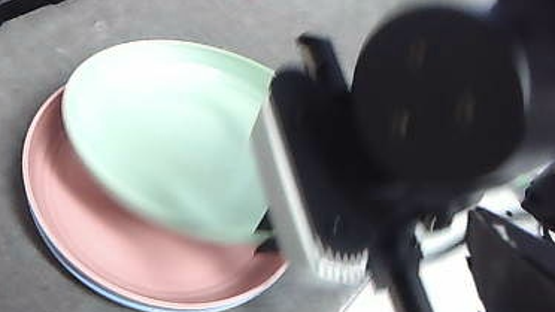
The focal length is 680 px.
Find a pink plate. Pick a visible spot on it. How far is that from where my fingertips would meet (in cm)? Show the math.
Where the fingertips would meet: pixel (218, 232), depth ≈ 12.3 cm
Pink plate: pixel (146, 263), depth ≈ 44.8 cm
Ahead = object depth − fingertip depth = 44.8 − 12.3 = 32.5 cm
Right of the fingertips ≈ -4.5 cm
Down from the fingertips ≈ 9.8 cm
Straight-line distance = √(ahead² + right² + down²) = √(32.5² + (-4.5)² + 9.8²) = 34.2 cm
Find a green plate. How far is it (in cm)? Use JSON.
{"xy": [160, 114], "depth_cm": 52.2}
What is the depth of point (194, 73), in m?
0.552
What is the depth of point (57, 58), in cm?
55.3
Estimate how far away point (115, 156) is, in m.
0.485
